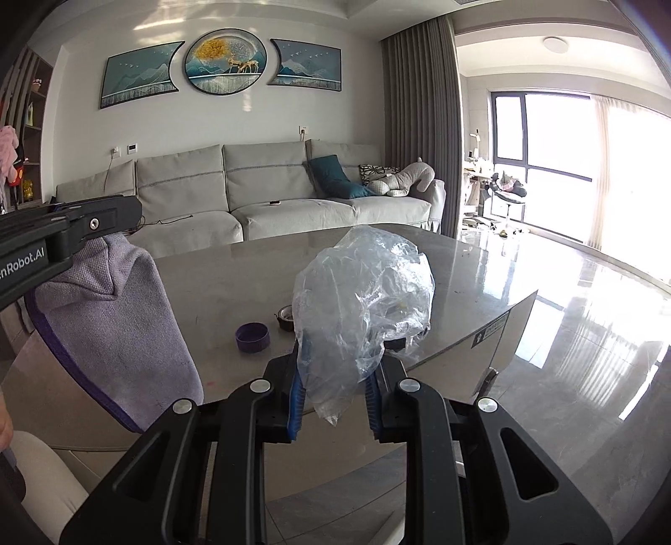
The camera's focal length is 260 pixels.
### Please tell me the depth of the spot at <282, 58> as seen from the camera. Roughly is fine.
172 cm

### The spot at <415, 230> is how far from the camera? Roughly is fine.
91 cm

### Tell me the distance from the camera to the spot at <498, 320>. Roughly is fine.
36 cm

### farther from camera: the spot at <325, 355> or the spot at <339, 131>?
The spot at <339, 131>

